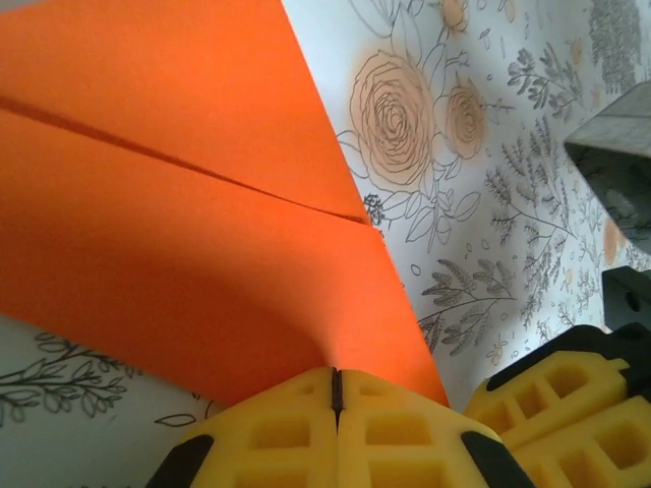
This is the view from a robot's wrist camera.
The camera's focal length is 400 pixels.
The spot at pixel (x=246, y=350) has a depth from the camera of 7.9 cm.
The Euclidean distance from the spot at pixel (x=227, y=176) to the spot at pixel (x=593, y=216) measures 27.2 cm.
The camera is separated from the paper at (x=183, y=204) by 6.8 cm.
The depth of the spot at pixel (x=358, y=165) is 10.7 cm.
Checking the spot at pixel (x=593, y=216) against the spot at pixel (x=208, y=408), the one with less depth is the spot at pixel (x=208, y=408).
Seen from the camera, the spot at pixel (x=314, y=98) lies at a depth of 8.9 cm.
